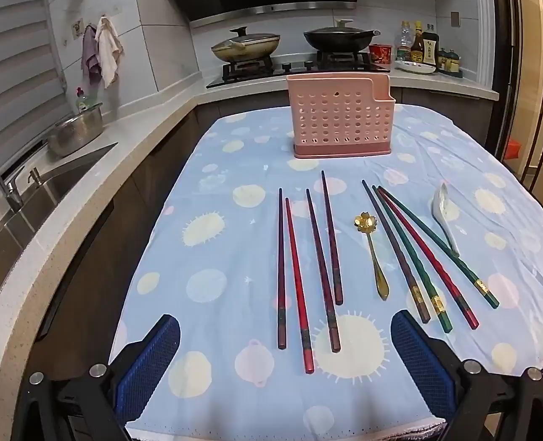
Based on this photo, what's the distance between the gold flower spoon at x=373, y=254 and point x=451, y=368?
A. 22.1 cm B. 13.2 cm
A.
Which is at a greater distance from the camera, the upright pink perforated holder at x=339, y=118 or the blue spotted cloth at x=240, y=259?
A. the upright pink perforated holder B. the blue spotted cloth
A.
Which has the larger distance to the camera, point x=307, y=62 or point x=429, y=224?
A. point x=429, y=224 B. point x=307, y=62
B.
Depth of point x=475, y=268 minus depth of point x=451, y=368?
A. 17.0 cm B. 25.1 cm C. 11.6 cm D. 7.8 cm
A.
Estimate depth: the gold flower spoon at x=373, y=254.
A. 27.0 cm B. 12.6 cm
A.
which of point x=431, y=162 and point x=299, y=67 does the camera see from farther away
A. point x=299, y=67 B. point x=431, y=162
A.
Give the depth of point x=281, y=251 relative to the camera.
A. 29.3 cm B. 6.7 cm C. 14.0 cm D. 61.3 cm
A.
